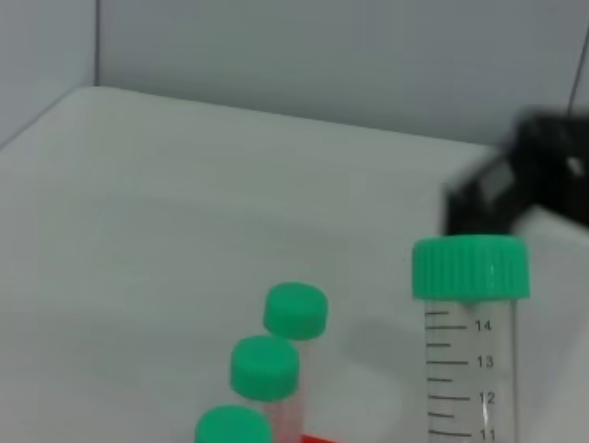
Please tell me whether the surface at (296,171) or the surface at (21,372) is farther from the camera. The surface at (296,171).
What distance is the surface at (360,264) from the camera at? 58.9 cm.
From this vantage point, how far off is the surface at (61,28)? 71.9 cm.
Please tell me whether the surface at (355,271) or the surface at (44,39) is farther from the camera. The surface at (44,39).
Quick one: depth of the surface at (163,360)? 47.6 cm.
